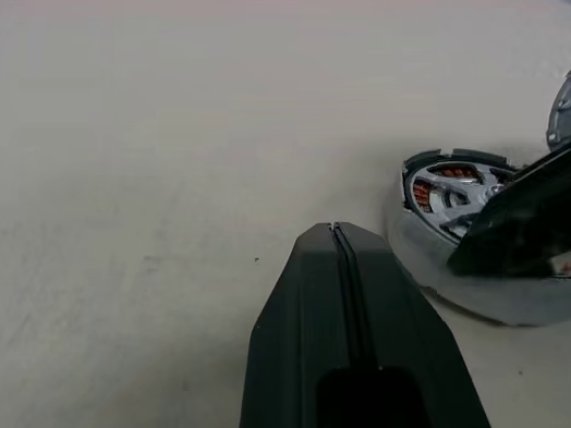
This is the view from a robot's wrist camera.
Measured from the camera, the spot at pixel <527, 263> is 0.126 metres away.
The distance from the spot at pixel <527, 263> to the spot at pixel <507, 215> is 0.017 metres.
The depth at the spot at pixel <507, 215> is 0.123 metres.
Of the spot at pixel <9, 313> and the spot at pixel <421, 327>, nearest the camera position is the spot at pixel <421, 327>.
The depth of the spot at pixel <57, 229> is 0.181 metres.
Going straight from the spot at pixel <421, 327> to the spot at pixel <9, 313> covers 0.144 metres.
In the real scene, the spot at pixel <435, 286> and the spot at pixel <507, 294> are separated by 0.023 metres, point to point.
